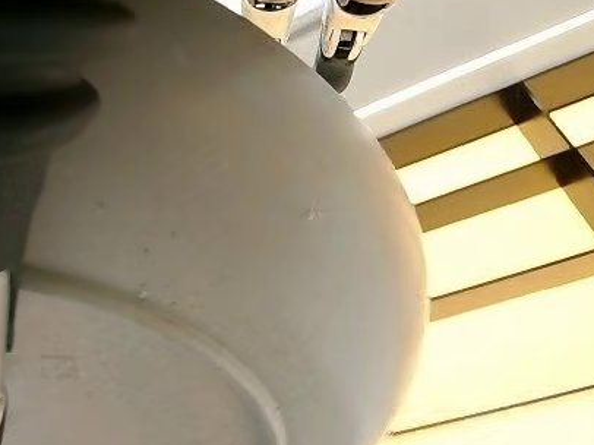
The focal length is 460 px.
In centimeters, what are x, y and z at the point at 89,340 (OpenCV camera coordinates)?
(-4.2, 2.4, 8.9)

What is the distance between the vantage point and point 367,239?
0.107 metres

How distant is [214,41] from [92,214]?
0.126 ft

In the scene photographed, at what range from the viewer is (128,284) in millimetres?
80

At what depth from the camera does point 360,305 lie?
109mm

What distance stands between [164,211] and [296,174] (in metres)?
0.028

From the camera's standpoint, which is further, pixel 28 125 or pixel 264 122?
pixel 264 122

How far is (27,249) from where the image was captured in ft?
0.251

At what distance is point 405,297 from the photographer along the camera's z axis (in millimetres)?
121

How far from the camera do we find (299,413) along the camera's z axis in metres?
0.110

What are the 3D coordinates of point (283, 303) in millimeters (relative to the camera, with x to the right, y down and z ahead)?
(-3, 17, 95)

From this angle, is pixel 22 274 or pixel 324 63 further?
pixel 324 63

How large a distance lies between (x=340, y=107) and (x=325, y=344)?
0.171 feet

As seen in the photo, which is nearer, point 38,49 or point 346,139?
point 38,49

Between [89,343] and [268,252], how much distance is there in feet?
0.136

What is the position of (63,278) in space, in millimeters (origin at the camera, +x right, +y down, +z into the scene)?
(-42, 10, 77)

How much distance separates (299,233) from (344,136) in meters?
0.024

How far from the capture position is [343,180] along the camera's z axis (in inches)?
3.99

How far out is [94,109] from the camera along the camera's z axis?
73 mm

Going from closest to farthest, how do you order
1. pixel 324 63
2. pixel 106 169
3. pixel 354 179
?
pixel 106 169
pixel 354 179
pixel 324 63

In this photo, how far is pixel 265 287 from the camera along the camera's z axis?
9.3 centimetres

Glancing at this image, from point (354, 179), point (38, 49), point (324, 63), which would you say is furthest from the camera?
point (324, 63)
